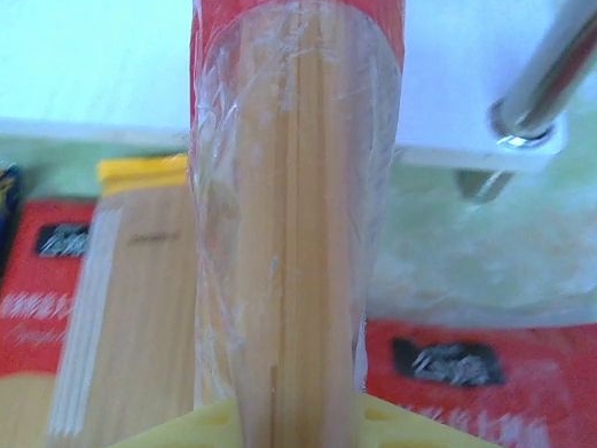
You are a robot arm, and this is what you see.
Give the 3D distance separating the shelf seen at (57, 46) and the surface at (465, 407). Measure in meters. ~0.286 meters
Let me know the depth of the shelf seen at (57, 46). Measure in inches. ~10.2 inches
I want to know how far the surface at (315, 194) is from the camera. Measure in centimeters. ~7.8 centimeters
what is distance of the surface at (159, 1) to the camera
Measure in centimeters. ~27.0 centimeters
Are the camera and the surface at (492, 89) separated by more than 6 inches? Yes
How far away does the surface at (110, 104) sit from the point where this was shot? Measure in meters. ~0.240 meters
